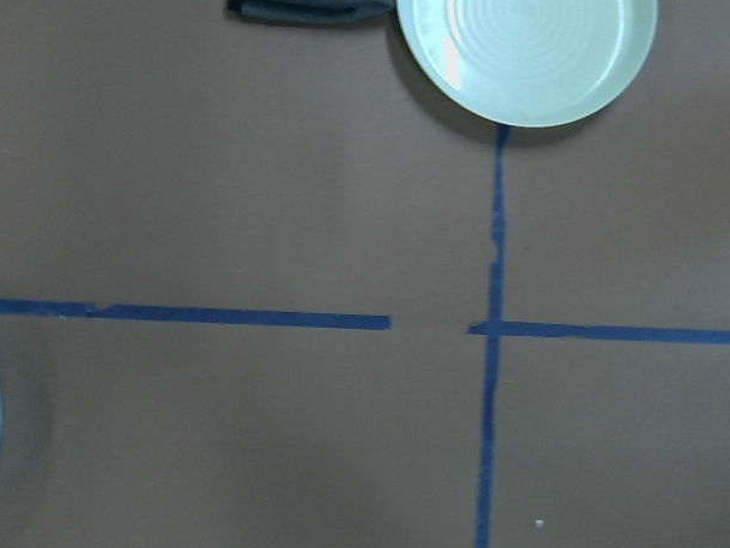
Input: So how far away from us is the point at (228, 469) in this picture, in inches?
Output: about 14.3 inches
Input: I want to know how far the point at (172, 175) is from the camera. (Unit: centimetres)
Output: about 37.3 centimetres
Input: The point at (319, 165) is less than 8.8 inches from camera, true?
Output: no
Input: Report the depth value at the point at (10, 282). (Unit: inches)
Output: about 14.2 inches
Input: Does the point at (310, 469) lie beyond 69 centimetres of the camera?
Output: no
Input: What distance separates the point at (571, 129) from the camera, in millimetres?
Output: about 392 millimetres
